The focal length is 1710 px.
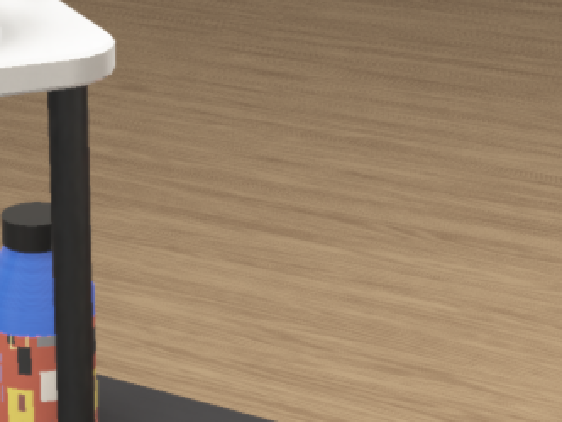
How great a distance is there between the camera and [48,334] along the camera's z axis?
751 mm

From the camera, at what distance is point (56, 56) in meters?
0.38

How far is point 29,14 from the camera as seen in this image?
41.7 centimetres

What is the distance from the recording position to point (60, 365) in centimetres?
42.7

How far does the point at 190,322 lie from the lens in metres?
2.84

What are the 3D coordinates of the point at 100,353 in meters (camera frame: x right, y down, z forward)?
(-0.288, 0.228, 2.721)

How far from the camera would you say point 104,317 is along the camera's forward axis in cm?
284.8

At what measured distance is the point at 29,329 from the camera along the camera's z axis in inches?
29.49

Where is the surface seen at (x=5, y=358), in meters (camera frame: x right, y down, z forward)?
(-0.123, 0.066, 0.757)

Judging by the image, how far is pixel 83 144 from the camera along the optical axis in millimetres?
407

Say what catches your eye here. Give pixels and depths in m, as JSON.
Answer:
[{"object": "bottle", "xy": [22, 348], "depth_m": 0.752}]
